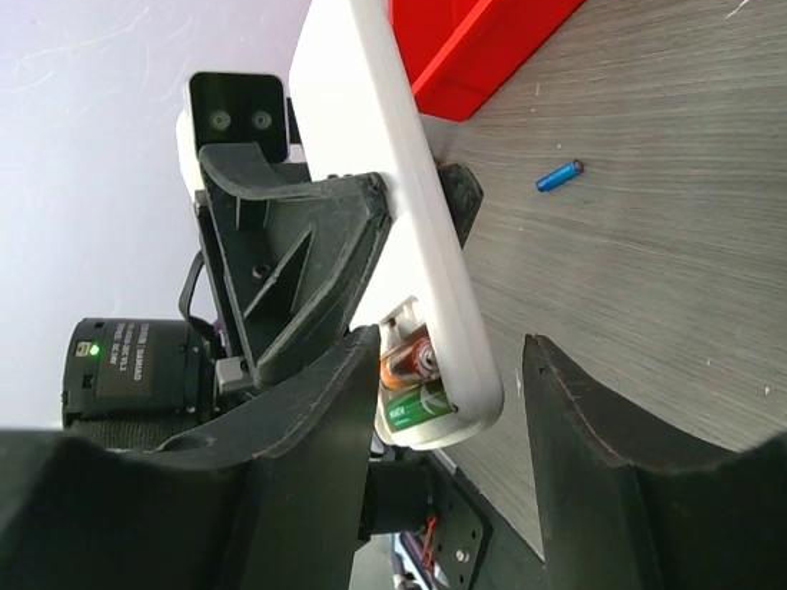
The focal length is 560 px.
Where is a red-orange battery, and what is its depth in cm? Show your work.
Location: (408, 365)
Edge pixels: (400, 343), (413, 385)
Apparent size = sqrt((413 - 400)**2 + (385 - 343)**2) = 44 px
Real size ~ 1.1 cm
Depth = focal length * real size / apparent size = 560 * 1.1 / 44 = 14.0 cm
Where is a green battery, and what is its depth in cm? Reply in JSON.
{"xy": [415, 405], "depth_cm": 14.4}
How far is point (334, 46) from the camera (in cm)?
15.5
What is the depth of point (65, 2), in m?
0.539
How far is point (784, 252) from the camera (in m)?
0.271
